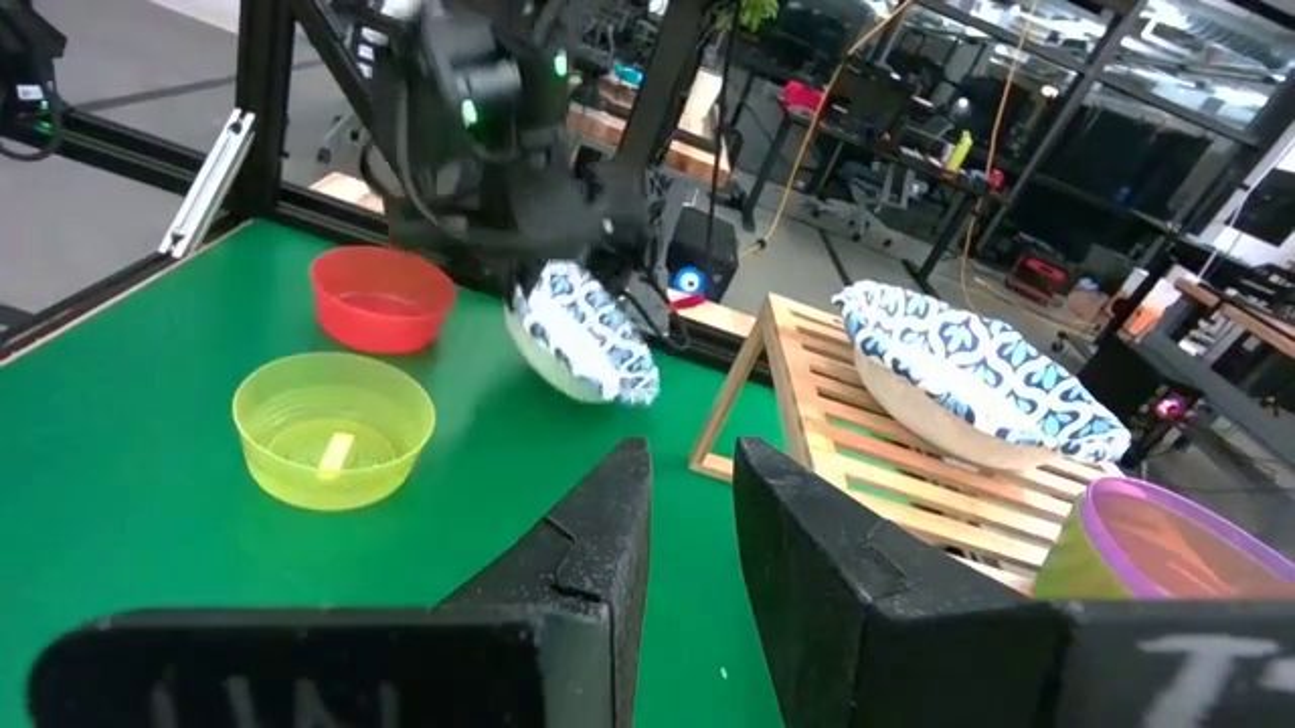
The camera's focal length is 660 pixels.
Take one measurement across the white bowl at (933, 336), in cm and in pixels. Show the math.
Real span ≈ 15.6 cm
Opposite edges: (840, 293), (1072, 458)
Span in the image = √((1072 - 840)² + (458 - 293)²) = 285 px
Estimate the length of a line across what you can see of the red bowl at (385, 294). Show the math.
Real span ≈ 11.9 cm
Opposite edges: (314, 300), (454, 300)
Span in the image = 454 - 314 = 140 px
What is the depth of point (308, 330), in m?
0.57
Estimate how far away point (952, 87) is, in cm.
339.0
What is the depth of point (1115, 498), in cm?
28.7
